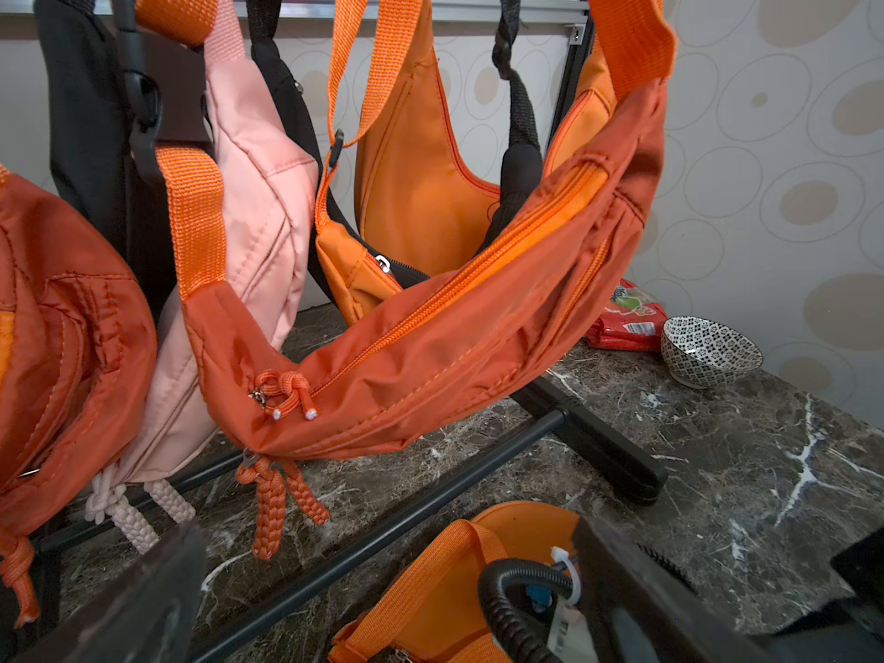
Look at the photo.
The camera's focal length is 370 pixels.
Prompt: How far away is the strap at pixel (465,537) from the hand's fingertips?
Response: I estimate 0.28 m.

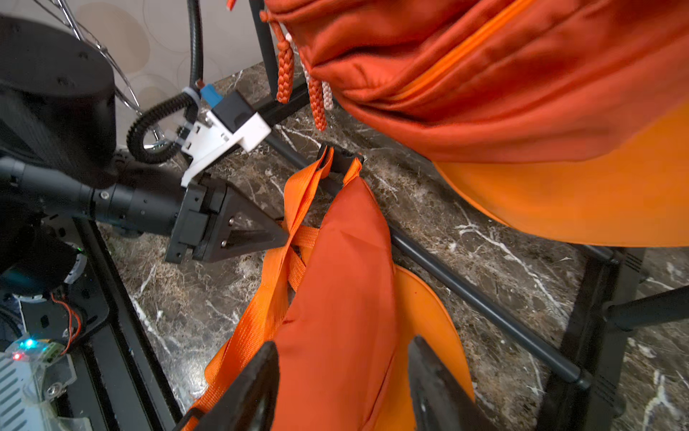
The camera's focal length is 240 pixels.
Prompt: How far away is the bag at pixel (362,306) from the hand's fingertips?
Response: I estimate 0.14 m.

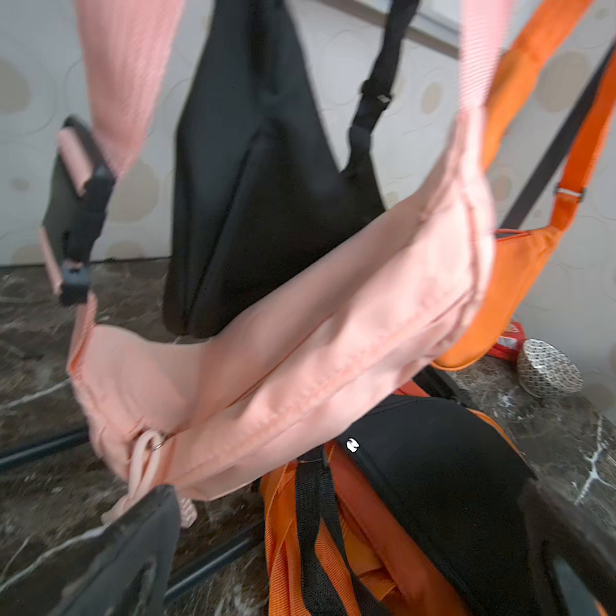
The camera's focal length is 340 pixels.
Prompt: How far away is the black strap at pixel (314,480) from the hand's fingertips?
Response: I estimate 0.25 m.

